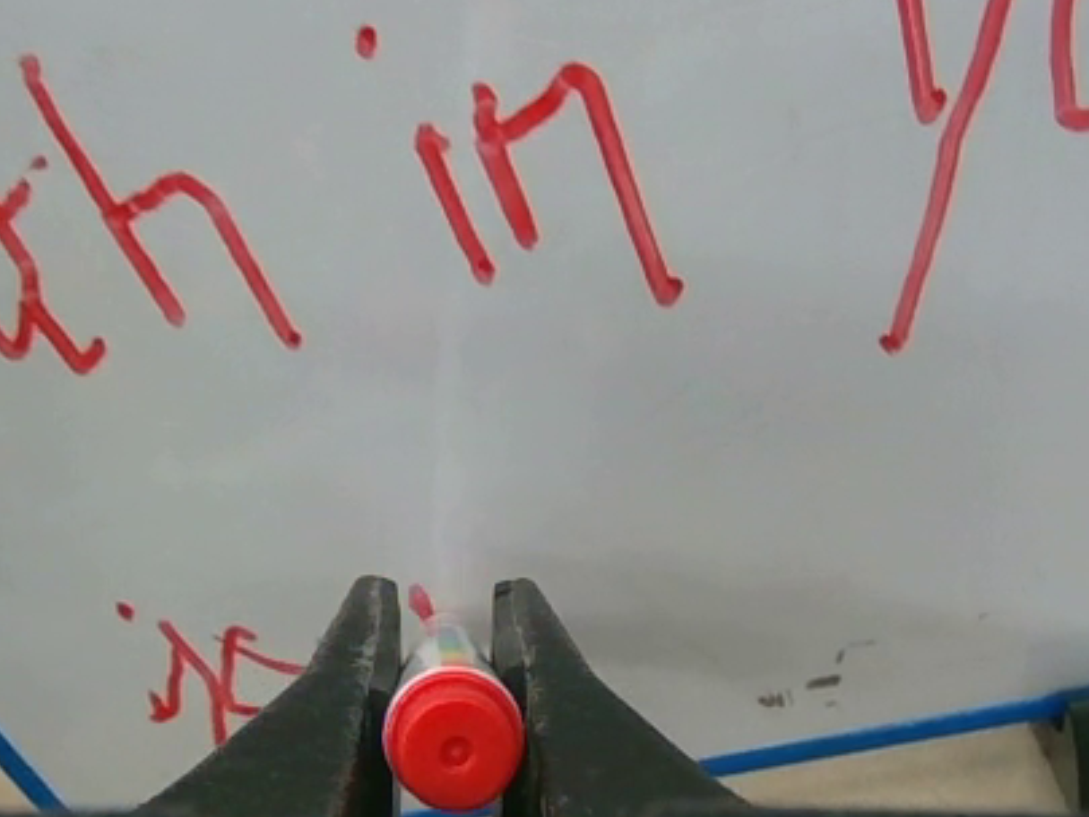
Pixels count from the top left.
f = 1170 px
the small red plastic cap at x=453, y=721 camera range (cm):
9.2
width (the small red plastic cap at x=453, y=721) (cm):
1.1
